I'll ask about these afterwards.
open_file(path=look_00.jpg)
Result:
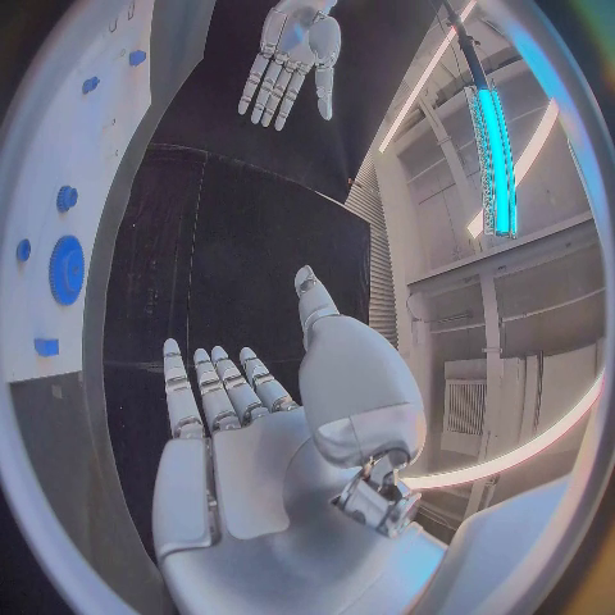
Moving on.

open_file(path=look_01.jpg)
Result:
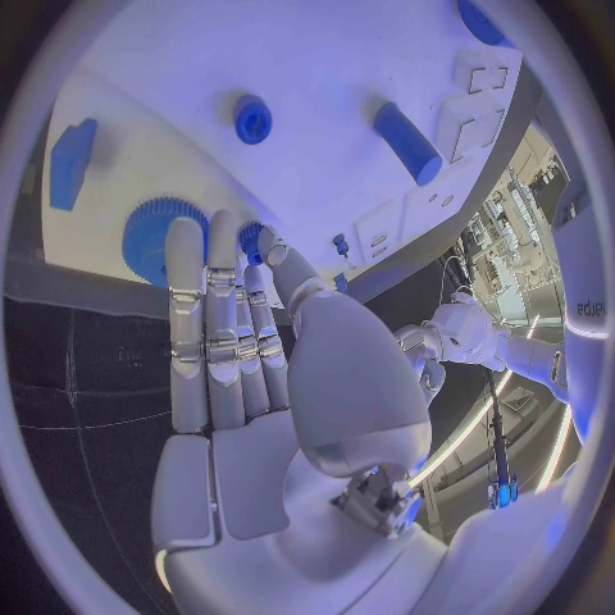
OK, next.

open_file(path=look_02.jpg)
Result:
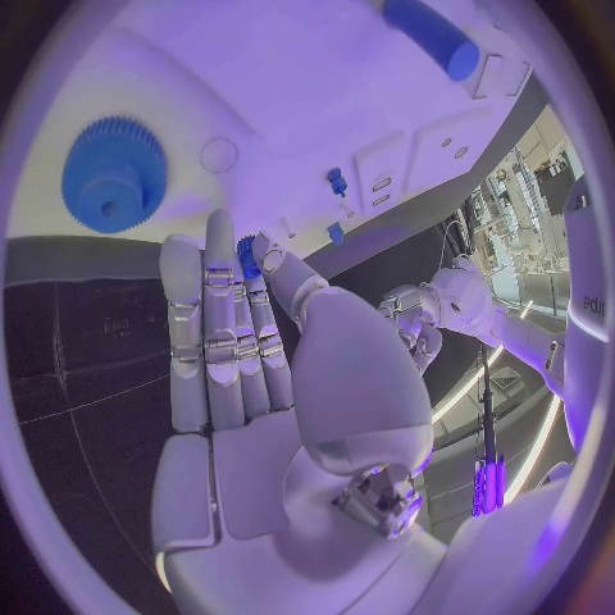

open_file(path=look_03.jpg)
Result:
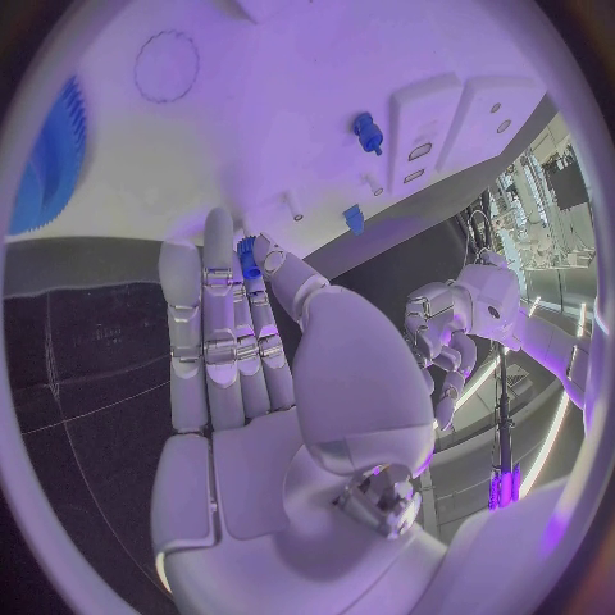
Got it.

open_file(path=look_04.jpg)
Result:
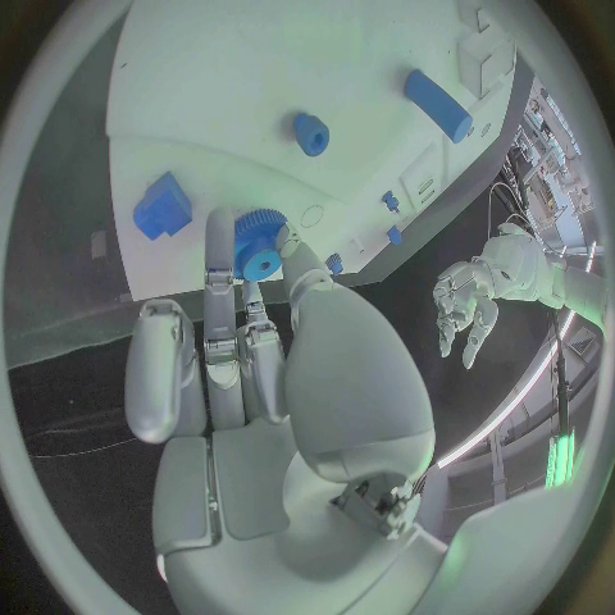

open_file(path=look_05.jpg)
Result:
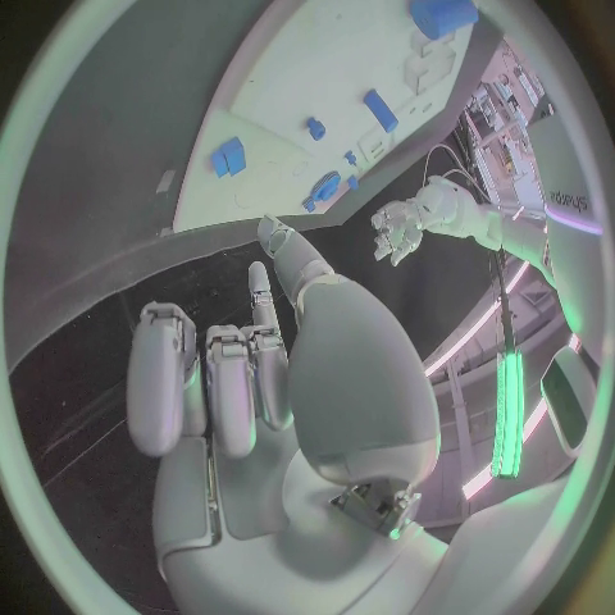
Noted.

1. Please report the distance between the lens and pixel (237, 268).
Around 823mm.
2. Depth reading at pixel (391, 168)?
452mm from the camera.
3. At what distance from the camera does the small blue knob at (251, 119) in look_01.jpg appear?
Roughly 43mm.
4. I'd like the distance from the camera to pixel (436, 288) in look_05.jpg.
Pixel (436, 288) in look_05.jpg sits about 1010mm away.
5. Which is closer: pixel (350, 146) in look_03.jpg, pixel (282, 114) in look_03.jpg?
Should be pixel (282, 114) in look_03.jpg.
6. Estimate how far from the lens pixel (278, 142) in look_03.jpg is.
The depth is 77mm.
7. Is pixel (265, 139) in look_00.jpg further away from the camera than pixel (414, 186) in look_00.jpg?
no
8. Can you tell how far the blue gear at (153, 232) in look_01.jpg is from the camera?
The depth is 68mm.
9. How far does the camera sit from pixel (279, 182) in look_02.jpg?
I'd say 126mm.
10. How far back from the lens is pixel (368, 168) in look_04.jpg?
I'd say 108mm.
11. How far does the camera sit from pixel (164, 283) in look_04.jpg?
117mm from the camera.
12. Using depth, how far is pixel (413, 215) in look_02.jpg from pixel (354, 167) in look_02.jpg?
It's about 299mm.
